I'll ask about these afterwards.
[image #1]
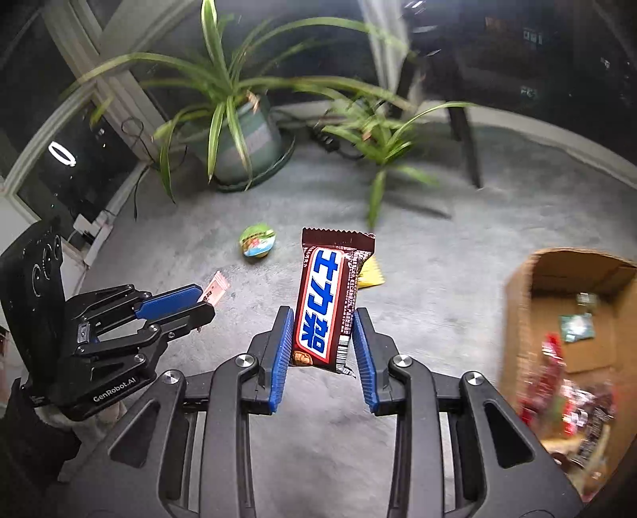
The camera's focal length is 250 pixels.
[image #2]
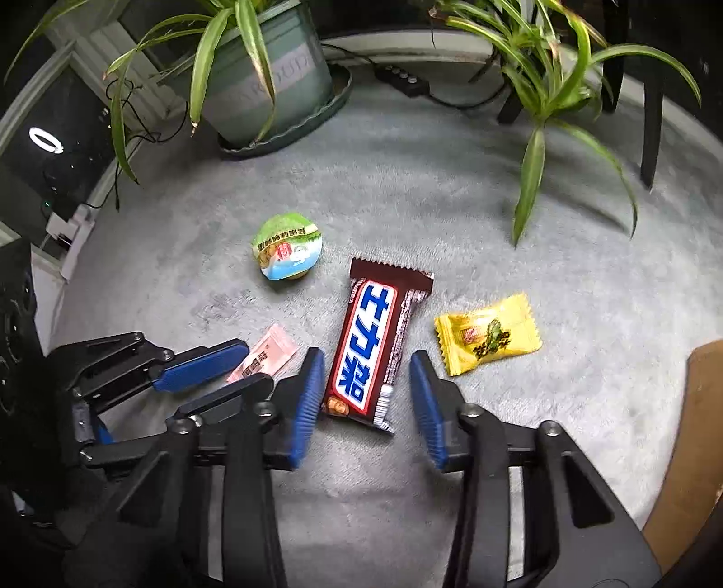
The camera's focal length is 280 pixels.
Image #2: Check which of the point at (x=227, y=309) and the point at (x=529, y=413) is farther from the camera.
Depth comparison of the point at (x=227, y=309) and the point at (x=529, y=413): the farther is the point at (x=227, y=309).

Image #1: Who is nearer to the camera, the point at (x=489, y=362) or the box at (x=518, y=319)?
Depth-wise, of the point at (x=489, y=362) and the box at (x=518, y=319), the nearer is the box at (x=518, y=319).

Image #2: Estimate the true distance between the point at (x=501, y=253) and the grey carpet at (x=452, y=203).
The distance of the point at (x=501, y=253) from the grey carpet at (x=452, y=203) is about 4.1 cm.

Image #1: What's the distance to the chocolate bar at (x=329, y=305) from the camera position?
By my estimate, the chocolate bar at (x=329, y=305) is 11.5 cm from the camera.

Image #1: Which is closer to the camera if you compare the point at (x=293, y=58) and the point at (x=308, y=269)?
Out of the point at (x=293, y=58) and the point at (x=308, y=269), closest to the camera is the point at (x=308, y=269).

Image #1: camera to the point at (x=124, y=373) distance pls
Looking through the camera, the point at (x=124, y=373) is about 9.1 cm away.

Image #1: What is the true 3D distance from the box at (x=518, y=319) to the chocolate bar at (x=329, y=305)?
The 3D distance between the box at (x=518, y=319) and the chocolate bar at (x=329, y=305) comes to 13.1 cm.

